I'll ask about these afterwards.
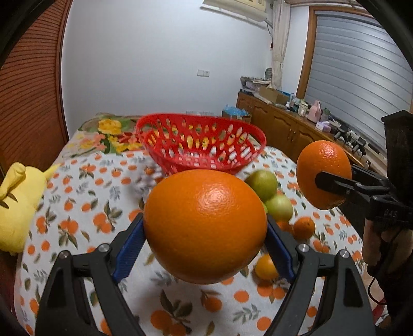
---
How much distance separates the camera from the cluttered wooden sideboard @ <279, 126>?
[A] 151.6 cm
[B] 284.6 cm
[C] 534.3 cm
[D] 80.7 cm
[A] 151.6 cm
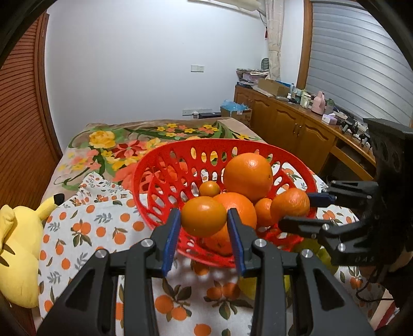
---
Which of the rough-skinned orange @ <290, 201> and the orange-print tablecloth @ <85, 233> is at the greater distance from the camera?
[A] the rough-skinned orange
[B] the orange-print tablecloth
[B] the orange-print tablecloth
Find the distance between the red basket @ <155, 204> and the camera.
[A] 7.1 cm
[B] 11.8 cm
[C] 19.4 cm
[C] 19.4 cm
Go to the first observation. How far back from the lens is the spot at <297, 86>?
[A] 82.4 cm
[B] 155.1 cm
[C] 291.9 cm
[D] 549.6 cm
[B] 155.1 cm
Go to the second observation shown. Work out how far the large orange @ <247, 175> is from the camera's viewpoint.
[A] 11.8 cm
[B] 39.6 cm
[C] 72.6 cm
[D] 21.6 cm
[D] 21.6 cm
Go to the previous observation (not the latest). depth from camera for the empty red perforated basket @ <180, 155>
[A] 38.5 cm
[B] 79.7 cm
[A] 38.5 cm
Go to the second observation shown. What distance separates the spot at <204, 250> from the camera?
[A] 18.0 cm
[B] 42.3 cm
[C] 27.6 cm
[A] 18.0 cm
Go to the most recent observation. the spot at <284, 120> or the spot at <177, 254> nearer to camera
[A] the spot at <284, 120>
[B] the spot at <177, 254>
[B] the spot at <177, 254>
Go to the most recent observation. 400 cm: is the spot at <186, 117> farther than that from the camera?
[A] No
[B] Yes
[A] No
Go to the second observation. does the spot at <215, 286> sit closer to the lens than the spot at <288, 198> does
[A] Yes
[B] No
[B] No
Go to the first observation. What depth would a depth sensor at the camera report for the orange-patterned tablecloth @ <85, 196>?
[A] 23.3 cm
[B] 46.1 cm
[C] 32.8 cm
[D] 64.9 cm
[A] 23.3 cm
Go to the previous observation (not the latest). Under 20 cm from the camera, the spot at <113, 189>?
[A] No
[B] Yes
[A] No
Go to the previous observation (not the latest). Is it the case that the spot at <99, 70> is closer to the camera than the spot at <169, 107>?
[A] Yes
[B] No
[A] Yes
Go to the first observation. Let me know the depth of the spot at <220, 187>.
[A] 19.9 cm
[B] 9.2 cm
[B] 9.2 cm
